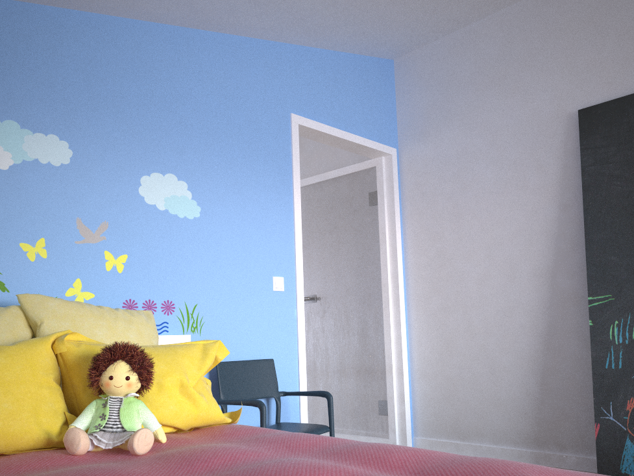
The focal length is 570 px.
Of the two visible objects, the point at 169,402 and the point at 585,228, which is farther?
the point at 585,228

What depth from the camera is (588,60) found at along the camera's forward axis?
335 centimetres

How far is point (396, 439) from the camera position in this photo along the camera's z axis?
3863 mm

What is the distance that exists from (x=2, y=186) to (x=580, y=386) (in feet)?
9.96

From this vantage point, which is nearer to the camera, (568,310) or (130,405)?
(130,405)

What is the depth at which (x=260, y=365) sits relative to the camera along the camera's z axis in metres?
3.00

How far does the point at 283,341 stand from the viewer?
321 cm

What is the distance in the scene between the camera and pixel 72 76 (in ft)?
8.47

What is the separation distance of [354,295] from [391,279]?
1.10 ft

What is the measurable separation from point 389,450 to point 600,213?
2.24 m

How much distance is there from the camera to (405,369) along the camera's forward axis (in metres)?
3.94

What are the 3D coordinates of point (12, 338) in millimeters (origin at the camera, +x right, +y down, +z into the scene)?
(-1039, 341, 1937)

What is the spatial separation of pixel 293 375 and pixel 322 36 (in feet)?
6.74

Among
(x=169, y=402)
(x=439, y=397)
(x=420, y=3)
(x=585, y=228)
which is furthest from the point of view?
(x=439, y=397)

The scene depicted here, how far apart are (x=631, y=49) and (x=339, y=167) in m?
2.18

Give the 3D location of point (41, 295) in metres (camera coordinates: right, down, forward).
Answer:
(-1.02, 0.21, 2.12)

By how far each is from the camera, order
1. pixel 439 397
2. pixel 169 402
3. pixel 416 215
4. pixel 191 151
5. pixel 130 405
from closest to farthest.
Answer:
1. pixel 130 405
2. pixel 169 402
3. pixel 191 151
4. pixel 439 397
5. pixel 416 215

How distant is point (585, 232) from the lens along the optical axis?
10.3 feet

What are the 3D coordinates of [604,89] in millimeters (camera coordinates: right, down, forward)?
(1603, -822, 3273)

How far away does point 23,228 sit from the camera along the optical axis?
2.33 m

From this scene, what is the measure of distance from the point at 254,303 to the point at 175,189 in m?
0.73

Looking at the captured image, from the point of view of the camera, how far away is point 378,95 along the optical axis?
4192mm
